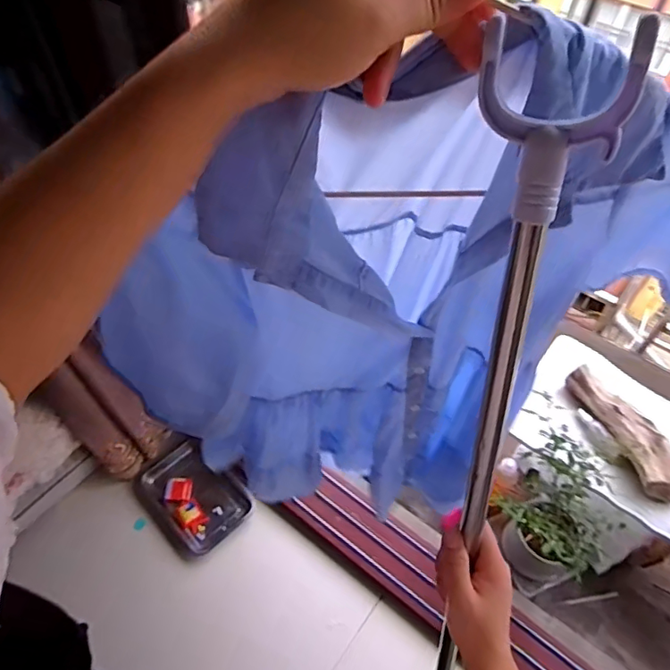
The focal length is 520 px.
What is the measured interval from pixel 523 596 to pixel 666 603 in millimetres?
379

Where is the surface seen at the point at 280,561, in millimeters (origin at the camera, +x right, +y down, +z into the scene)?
(-140, 586, 1342)

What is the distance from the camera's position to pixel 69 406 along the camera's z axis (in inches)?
45.40

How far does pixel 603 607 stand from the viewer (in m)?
1.333

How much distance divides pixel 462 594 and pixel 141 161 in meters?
0.394

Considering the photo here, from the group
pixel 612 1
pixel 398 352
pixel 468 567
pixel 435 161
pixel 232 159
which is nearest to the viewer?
pixel 232 159

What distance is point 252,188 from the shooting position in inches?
11.56

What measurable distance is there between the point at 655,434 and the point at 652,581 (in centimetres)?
50.3

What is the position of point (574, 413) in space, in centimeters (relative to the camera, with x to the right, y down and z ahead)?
(63.5, 20.7, 137.3)

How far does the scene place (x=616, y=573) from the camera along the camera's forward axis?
1.429 metres

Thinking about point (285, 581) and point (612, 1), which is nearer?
point (612, 1)

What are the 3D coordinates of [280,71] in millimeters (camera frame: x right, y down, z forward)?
(-22, -108, 212)

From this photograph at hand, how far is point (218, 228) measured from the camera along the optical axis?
319 mm

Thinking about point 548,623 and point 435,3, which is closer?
point 435,3

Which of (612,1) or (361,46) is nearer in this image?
(361,46)

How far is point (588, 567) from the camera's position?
1.396 m

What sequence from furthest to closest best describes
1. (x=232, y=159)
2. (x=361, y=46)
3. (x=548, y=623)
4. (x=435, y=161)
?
(x=548, y=623), (x=435, y=161), (x=232, y=159), (x=361, y=46)

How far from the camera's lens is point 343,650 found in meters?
1.222

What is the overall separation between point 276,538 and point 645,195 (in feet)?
4.086

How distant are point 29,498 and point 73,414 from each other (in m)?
0.238

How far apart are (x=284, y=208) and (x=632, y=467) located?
1.256 m

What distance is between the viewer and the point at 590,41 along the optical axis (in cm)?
25.1

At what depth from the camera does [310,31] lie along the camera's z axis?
0.204m
